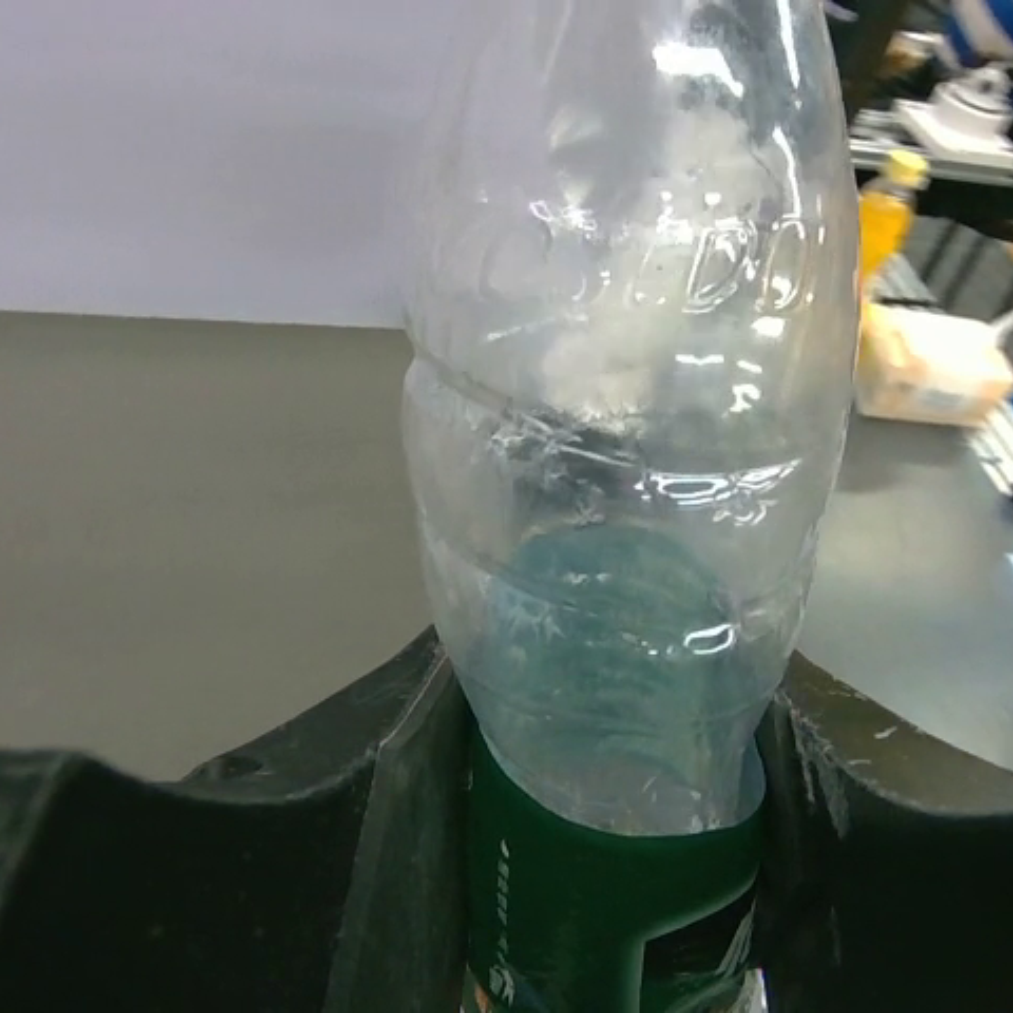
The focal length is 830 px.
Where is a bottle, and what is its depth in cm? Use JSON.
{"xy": [632, 423], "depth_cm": 7.9}
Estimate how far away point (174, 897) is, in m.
0.05
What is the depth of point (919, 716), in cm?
60.1
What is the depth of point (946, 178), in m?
1.31
